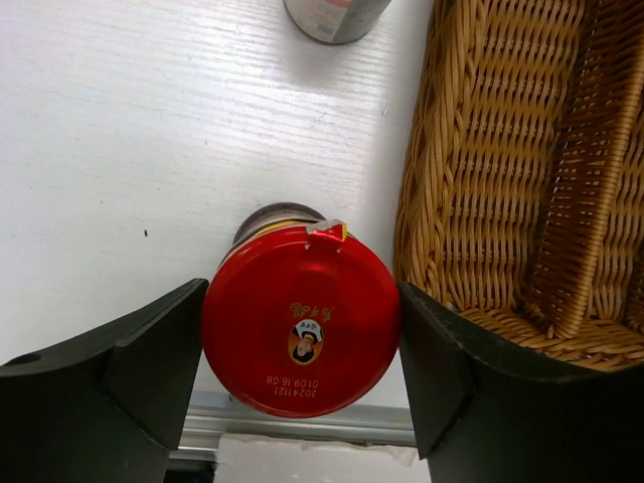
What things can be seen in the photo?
Red-topped container, wicker basket, part of another container, black gripper fingers, white surface
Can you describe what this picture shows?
A black gripper holds a container with a round red top over a white surface, next to a brown wicker basket and with part of another container at the top edge.
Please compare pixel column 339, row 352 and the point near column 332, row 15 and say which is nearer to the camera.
Pixel column 339, row 352 is closer.
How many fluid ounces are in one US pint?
There are 16 US fluid ounces in one US pint.
